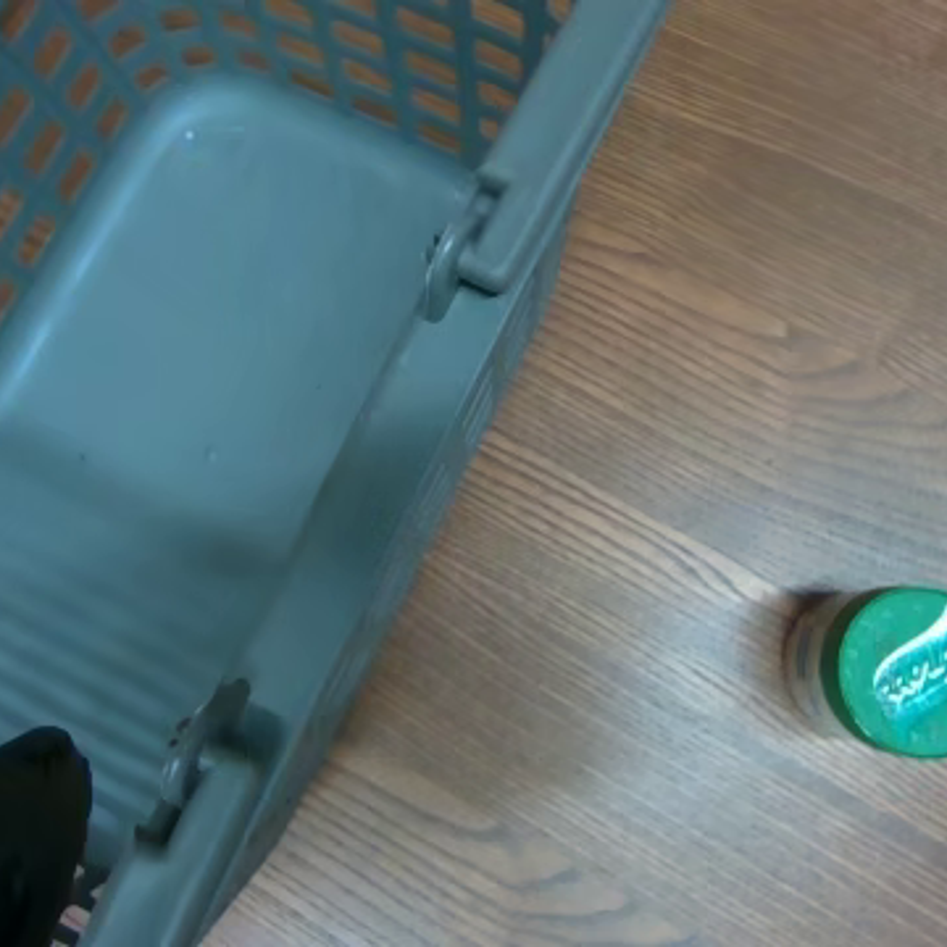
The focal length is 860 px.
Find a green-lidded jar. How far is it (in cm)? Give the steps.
Pixel: (893, 648)
Endpoints: (895, 587), (895, 751)
Span in the image = 751 - 587 = 164 px
Real span ≈ 6.1 cm
Depth = focal length × real span / span in the image = 860 × 6.1 / 164 = 32.0 cm
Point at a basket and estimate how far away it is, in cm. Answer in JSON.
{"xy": [132, 245], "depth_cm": 44.3}
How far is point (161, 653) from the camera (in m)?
0.406
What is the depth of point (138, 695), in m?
0.402
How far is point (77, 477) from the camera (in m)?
0.421
